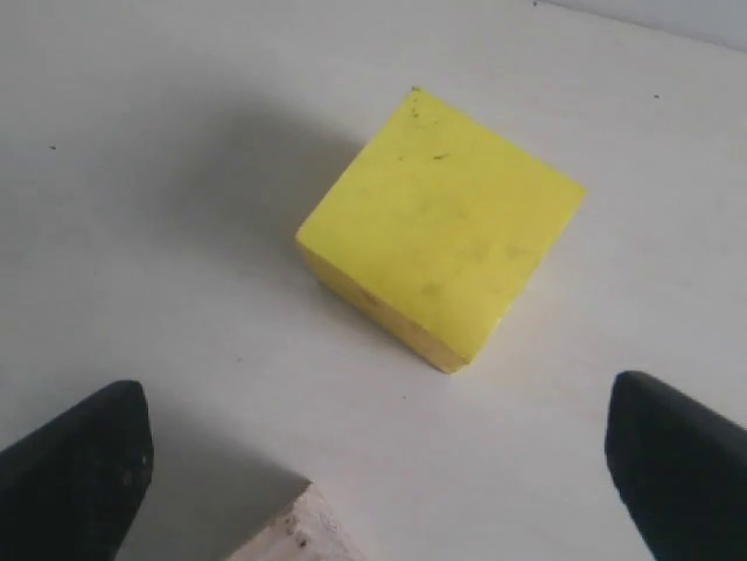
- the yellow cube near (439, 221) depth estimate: 16 centimetres
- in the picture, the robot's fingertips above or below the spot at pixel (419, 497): above
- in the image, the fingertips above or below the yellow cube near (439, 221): below
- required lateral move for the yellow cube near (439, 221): right
